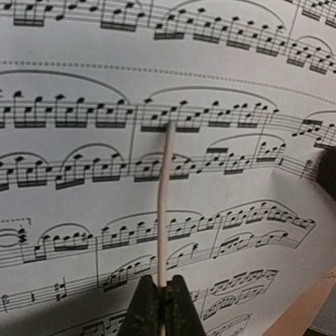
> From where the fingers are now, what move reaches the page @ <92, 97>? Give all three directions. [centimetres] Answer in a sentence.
To land the fingertips on the page @ <92, 97>, translate the gripper 1.7 cm left, 6.8 cm up and 0.3 cm forward.
